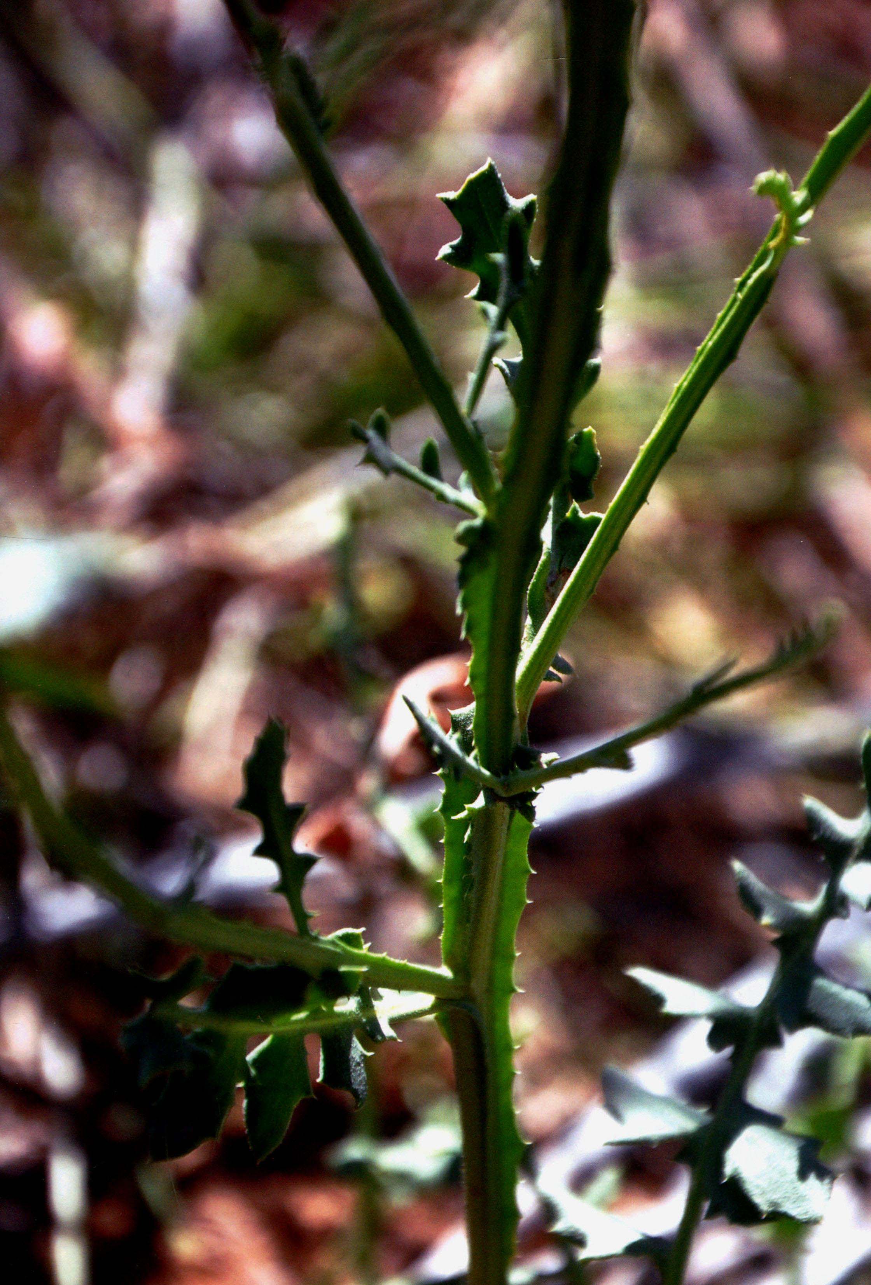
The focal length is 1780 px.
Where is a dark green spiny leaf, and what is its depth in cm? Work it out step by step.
Pixel: (274, 1090)
Edge pixels: (257, 1159), (287, 1036)
Apparent size = sqrt((287 - 257)**2 + (1159 - 1036)**2) = 127 px
True size ~ 1.6 cm
Distance from the camera = focal length * true size / apparent size = 1780 * 1.6 / 127 = 22.4 cm
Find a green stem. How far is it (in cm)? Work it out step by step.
Pixel: (669, 716)
Edge pixels: (508, 795), (831, 634)
Apparent size = sqrt((831 - 508)**2 + (795 - 634)**2) = 361 px
True size ~ 3.7 cm
Distance from the camera = focal length * true size / apparent size = 1780 * 3.7 / 361 = 18.2 cm
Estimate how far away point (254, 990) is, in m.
0.216
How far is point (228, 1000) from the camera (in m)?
0.215
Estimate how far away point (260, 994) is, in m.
0.216
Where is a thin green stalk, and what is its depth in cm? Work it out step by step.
Pixel: (296, 1018)
Edge pixels: (157, 1015), (439, 1010)
Apparent size = sqrt((439 - 157)**2 + (1015 - 1010)**2) = 282 px
True size ~ 3.4 cm
Distance from the camera = focal length * true size / apparent size = 1780 * 3.4 / 282 = 21.5 cm
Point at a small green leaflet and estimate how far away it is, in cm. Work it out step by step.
Pixel: (278, 816)
Edge pixels: (265, 726), (303, 934)
Apparent size = sqrt((303 - 265)**2 + (934 - 726)**2) = 211 px
True size ~ 2.7 cm
Distance from the camera = focal length * true size / apparent size = 1780 * 2.7 / 211 = 22.8 cm
